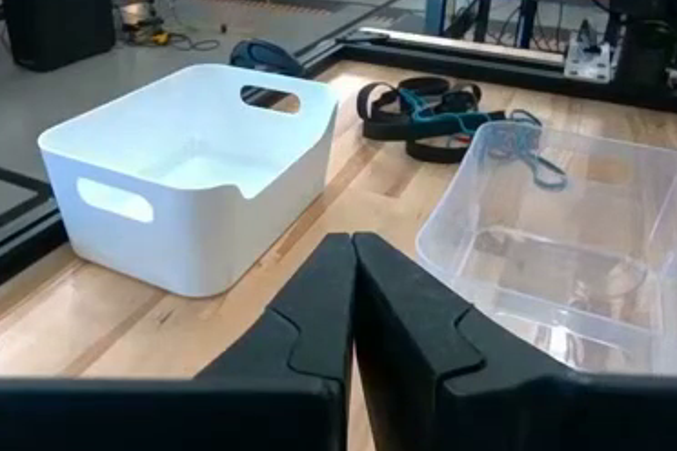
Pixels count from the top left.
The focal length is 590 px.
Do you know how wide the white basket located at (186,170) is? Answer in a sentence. The width across the white basket located at (186,170) works out to 20.0 cm.
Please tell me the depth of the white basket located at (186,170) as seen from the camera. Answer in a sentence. The white basket located at (186,170) has a depth from the camera of 49.4 cm.
